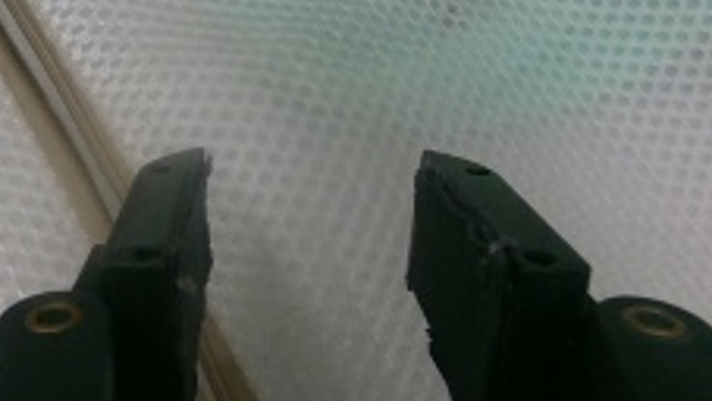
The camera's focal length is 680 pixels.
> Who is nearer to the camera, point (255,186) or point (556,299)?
Point (556,299).
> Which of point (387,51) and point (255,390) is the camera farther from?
Point (387,51).
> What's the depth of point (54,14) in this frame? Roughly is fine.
15 cm.
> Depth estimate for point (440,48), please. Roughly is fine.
16 cm.
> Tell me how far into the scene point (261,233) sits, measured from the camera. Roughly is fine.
14 cm.
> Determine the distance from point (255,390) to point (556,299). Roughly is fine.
8 cm.
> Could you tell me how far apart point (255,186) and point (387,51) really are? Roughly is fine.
4 cm.
